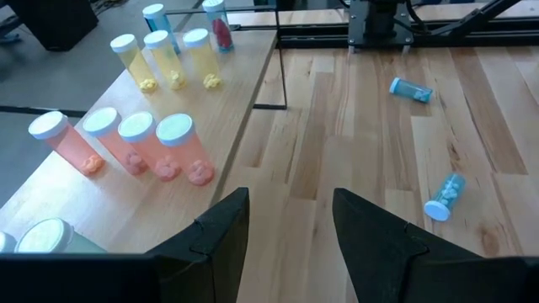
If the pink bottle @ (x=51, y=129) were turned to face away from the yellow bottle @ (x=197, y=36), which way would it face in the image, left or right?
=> Left
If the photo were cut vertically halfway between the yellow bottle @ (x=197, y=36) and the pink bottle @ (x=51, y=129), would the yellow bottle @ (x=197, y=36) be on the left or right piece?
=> Right
